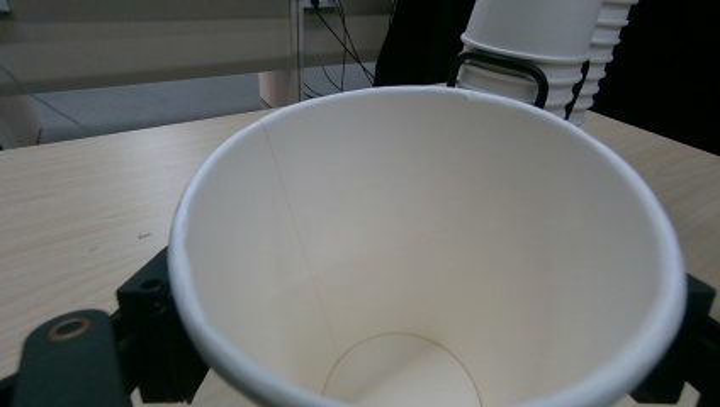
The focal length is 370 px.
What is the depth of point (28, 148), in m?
0.358
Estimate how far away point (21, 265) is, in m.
0.236
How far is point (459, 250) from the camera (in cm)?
13.3
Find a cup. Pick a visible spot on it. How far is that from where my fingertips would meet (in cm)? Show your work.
Where the fingertips would meet: pixel (391, 228), depth ≈ 11.4 cm
Cup: pixel (425, 255), depth ≈ 14.4 cm
Ahead = object depth − fingertip depth = 14.4 − 11.4 = 3.0 cm
Right of the fingertips ≈ 1.6 cm
Down from the fingertips ≈ 1.3 cm
Straight-line distance = √(ahead² + right² + down²) = √(3.0² + 1.6² + 1.3²) = 3.6 cm
